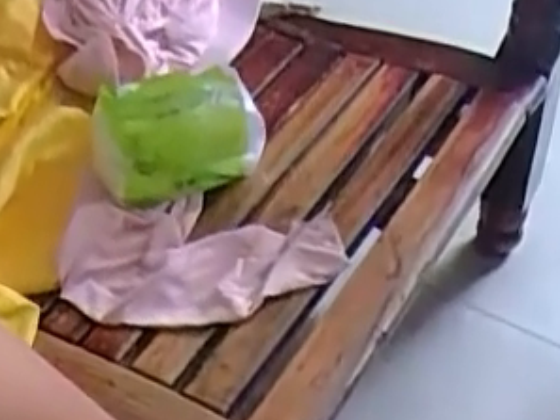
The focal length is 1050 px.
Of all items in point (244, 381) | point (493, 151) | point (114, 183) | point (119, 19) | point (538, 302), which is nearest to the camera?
point (244, 381)

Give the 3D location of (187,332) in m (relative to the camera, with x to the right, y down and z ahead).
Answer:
(-0.070, 0.093, 0.799)

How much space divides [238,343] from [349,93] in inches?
13.07

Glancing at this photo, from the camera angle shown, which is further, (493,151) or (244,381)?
(493,151)

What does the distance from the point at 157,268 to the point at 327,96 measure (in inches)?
10.99

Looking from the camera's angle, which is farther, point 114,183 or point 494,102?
point 494,102

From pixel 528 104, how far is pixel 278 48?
26.2cm

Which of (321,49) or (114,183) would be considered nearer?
(114,183)

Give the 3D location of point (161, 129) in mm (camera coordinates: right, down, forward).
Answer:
(-97, -66, 859)

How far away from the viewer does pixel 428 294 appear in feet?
4.147

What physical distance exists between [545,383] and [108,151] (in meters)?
0.593

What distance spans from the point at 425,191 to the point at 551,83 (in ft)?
0.677

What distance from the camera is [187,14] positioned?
1091 millimetres

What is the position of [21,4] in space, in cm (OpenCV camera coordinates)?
(-24.6, -19.5, 100.5)

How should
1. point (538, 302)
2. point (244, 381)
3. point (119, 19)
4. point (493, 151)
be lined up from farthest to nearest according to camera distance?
point (538, 302) > point (119, 19) > point (493, 151) > point (244, 381)

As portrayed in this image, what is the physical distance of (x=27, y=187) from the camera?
88.3 centimetres

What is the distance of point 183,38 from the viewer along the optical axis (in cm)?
105.1

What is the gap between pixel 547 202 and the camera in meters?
1.246

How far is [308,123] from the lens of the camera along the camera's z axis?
3.230ft

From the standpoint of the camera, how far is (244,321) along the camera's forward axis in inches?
31.35

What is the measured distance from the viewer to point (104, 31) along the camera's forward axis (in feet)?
3.378

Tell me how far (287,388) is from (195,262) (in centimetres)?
12.9

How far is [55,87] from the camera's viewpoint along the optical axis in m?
0.944
